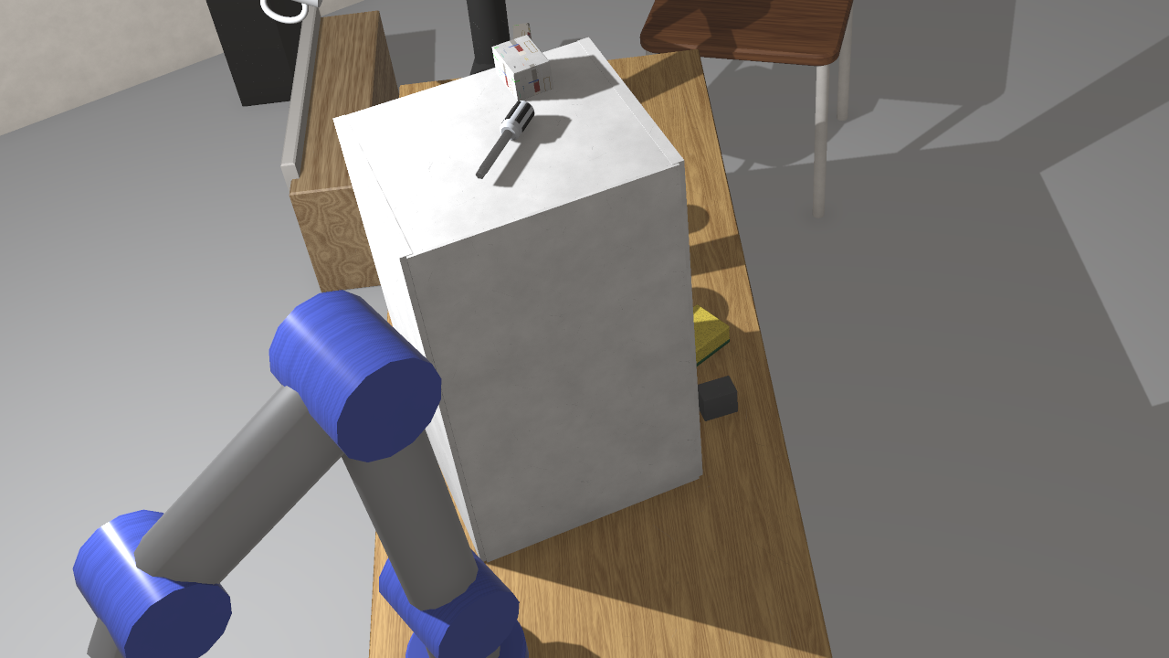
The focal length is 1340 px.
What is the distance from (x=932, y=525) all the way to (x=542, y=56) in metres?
1.449

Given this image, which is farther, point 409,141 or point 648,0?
point 648,0

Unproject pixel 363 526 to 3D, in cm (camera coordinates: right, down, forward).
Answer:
(-44.2, 39.4, 268.2)

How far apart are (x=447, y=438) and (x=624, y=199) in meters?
0.350

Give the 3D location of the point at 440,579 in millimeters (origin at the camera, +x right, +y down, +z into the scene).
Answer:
(-149, 259, 1390)

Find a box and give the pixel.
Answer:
(522, 68)

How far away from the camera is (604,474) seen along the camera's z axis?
166.9 cm

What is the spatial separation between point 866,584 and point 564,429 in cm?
110.1

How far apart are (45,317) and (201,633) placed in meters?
2.148

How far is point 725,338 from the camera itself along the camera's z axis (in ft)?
6.243

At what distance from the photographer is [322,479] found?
109.35 inches

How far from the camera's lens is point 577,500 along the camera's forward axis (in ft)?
5.520

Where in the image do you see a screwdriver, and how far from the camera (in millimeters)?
(508, 132), 1419 millimeters

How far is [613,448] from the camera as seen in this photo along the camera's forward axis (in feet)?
5.387

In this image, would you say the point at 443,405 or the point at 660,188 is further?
the point at 443,405

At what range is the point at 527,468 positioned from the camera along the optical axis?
1.603 metres

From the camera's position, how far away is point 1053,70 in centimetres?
348.9

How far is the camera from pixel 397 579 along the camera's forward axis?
4.813 ft

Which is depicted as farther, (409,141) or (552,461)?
(552,461)
